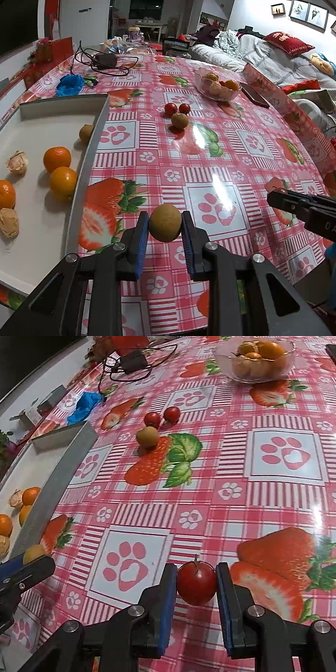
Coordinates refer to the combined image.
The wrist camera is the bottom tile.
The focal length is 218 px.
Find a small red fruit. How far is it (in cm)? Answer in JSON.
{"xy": [195, 583], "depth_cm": 10.4}
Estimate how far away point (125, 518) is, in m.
0.199
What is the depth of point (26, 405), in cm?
137.4
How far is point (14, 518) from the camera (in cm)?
27.3
